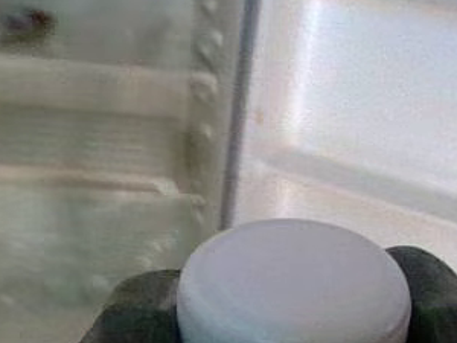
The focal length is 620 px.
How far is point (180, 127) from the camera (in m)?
1.029
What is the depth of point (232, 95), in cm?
68.3
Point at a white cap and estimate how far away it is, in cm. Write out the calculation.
Position in the image: (294, 307)
Opposite edges: (183, 341), (404, 341)
Apparent size = 404 - 183 = 221 px
Actual size ≈ 2.5 cm
Distance = focal length * actual size / apparent size = 620 * 2.5 / 221 = 7.0 cm
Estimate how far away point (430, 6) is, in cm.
54.9
